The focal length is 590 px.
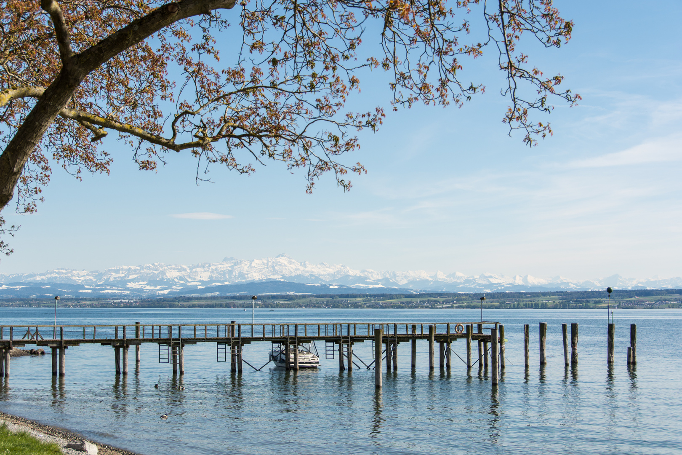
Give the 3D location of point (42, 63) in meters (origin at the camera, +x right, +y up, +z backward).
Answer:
(-7.41, 4.06, -14.69)

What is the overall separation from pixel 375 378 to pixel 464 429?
44.0 feet

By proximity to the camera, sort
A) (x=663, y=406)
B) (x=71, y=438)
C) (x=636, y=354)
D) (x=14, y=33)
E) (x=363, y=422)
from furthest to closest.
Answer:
(x=636, y=354) → (x=663, y=406) → (x=363, y=422) → (x=71, y=438) → (x=14, y=33)

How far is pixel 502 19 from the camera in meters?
10.6

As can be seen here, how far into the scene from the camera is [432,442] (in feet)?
85.9

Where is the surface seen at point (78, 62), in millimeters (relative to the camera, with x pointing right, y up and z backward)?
(-4116, 2582, -9289)

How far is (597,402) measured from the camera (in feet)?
123

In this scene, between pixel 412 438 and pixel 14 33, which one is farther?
pixel 412 438

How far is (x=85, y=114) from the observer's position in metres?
12.4

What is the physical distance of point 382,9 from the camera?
35.6 ft

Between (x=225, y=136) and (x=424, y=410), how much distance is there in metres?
25.2

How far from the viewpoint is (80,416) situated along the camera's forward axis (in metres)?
31.3

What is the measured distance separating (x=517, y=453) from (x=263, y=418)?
13.4 m

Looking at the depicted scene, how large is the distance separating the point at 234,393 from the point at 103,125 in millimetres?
31718

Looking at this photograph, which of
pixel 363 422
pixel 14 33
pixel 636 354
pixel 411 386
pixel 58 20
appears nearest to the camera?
pixel 58 20

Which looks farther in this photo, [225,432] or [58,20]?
[225,432]

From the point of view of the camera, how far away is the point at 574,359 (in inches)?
2156

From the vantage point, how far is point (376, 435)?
2745cm

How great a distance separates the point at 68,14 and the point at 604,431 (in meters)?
29.1

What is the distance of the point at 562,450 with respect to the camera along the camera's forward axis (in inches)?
1005

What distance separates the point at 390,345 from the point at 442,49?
4443 cm

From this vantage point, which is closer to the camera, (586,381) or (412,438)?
(412,438)

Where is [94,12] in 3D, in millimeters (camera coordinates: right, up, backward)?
(-5844, 5077, -14000)
